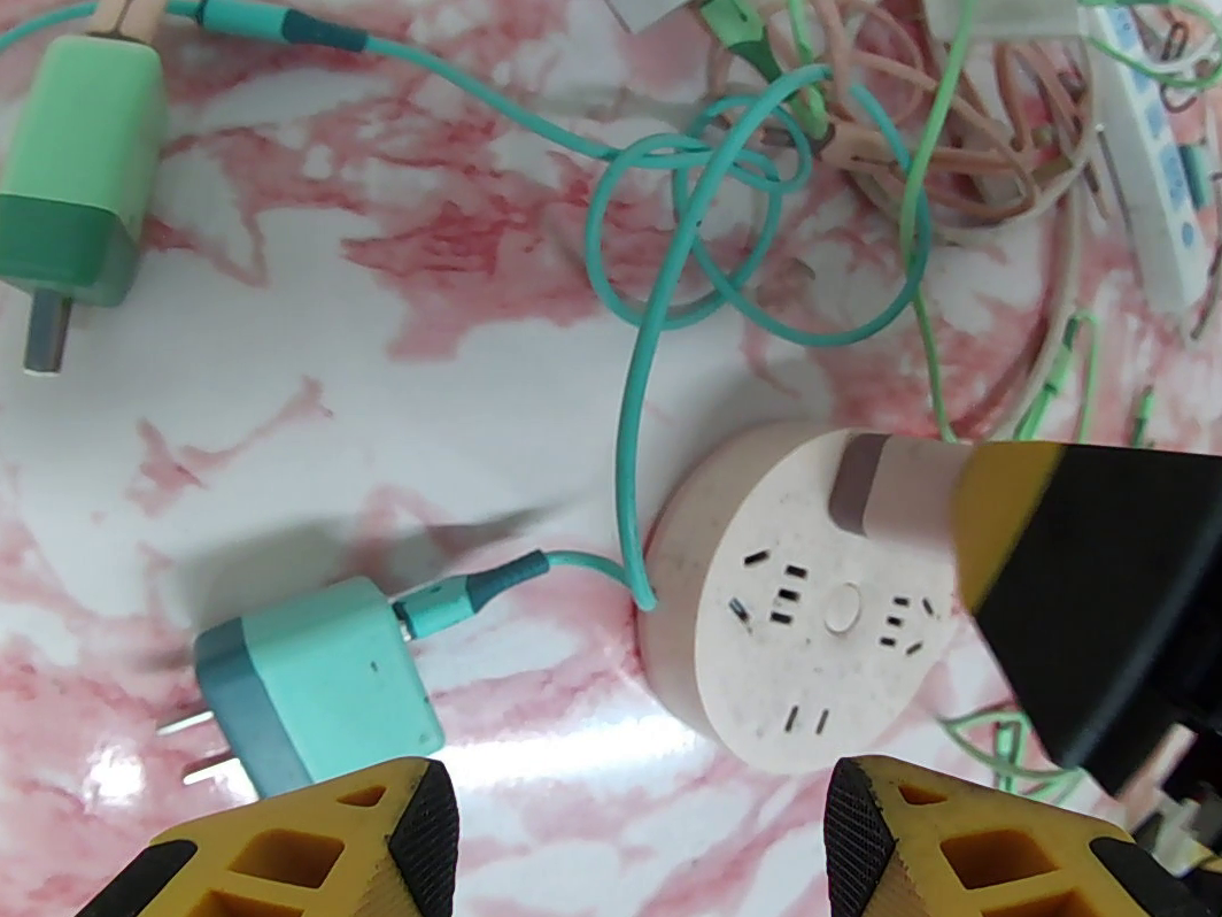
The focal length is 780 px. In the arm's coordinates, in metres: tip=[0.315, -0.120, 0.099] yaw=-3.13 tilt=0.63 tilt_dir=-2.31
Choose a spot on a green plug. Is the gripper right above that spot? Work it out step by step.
Green plug: at (75, 186)
Where the gripper would land: (435, 617)
Gap right in the picture ≈ -0.074 m
Gap up in the picture ≈ 0.083 m
Picture right, in the arm's axes = (cos(yaw), sin(yaw)) = (cos(-3.13), sin(-3.13)) = (-1.000, -0.012)
Picture up, in the arm's axes = (-sin(yaw), cos(yaw)) = (0.012, -1.000)
Move = gap right × picture right + gap up × picture up = -0.074 × (-1.000, -0.012) + 0.083 × (0.012, -1.000) = (0.075, -0.082) m
Target = tip + move = (0.315, -0.120) + (0.075, -0.082) = (0.390, -0.202) m
Length of the move = √(0.075² + (-0.082)²) = 0.111 m
Lined up (within 0.02 m)? 0.111 ≥ 0.02, so no
